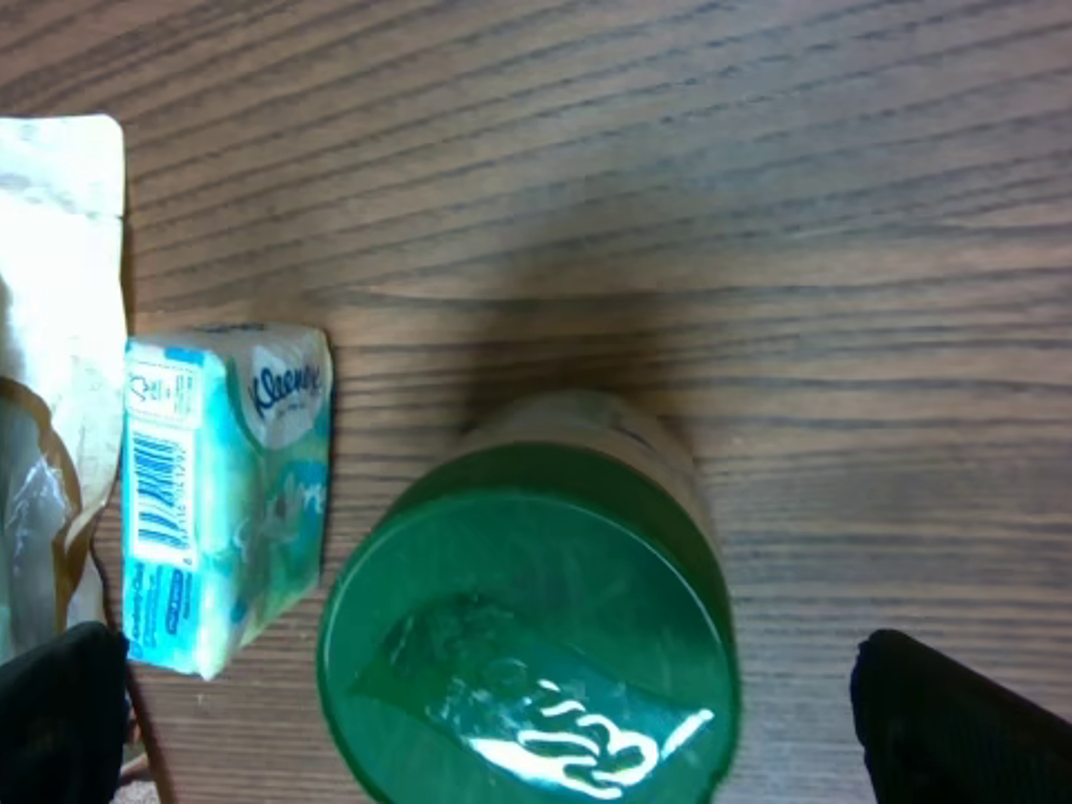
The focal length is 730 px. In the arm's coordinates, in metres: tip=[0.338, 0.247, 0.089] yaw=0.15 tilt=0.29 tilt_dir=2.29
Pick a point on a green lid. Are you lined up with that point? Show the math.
Green lid: at (525, 626)
Spot straight below the gripper: (519, 621)
Error right in the picture ≈ 0.001 m
Error up in the picture ≈ -0.001 m
Picture right, in the arm's axes = (cos(yaw), sin(yaw)) = (cos(0.15), sin(0.15)) = (0.989, 0.149)
Picture up, in the arm's axes = (-sin(yaw), cos(yaw)) = (-0.149, 0.989)
Move = error right · picture right + error up · picture up = 0.001 · (0.989, 0.149) + (-0.001) · (-0.149, 0.989) = (0.001, -0.001) m
Target = tip + move = (0.338, 0.247) + (0.001, -0.001) = (0.339, 0.246) m
Distance to move = √(0.001² + (-0.001)²) = 0.001 m
Lined up (within 0.02 m)? 0.001 < 0.02, so yes
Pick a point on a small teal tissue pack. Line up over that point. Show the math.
Small teal tissue pack: at (224, 492)
Spot straight below the gripper: (519, 621)
Error right in the picture ≈ -0.067 m
Error up in the picture ≈ 0.004 m
Picture right, in the arm's axes = (cos(yaw), sin(yaw)) = (cos(0.15), sin(0.15)) = (0.989, 0.149)
Picture up, in the arm's axes = (-sin(yaw), cos(yaw)) = (-0.149, 0.989)
Move = error right · picture right + error up · picture up = -0.067 · (0.989, 0.149) + 0.004 · (-0.149, 0.989) = (-0.067, -0.006) m
Target = tip + move = (0.338, 0.247) + (-0.067, -0.006) = (0.271, 0.241) m
Distance to move = √((-0.067)² + (-0.006)²) = 0.067 m
Lined up before moving (within 0.02 m)? 0.067 ≥ 0.02, so no
